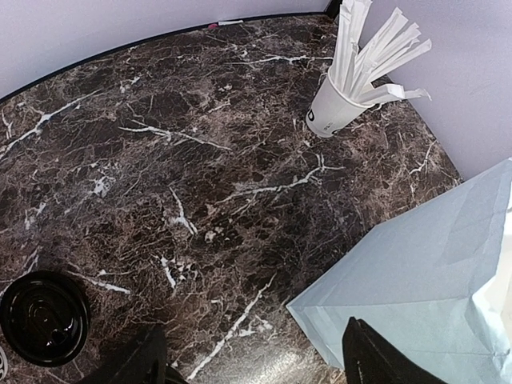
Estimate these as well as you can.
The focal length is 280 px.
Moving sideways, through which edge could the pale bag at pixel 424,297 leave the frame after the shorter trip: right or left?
right
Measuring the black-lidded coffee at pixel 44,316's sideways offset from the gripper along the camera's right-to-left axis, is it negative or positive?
positive
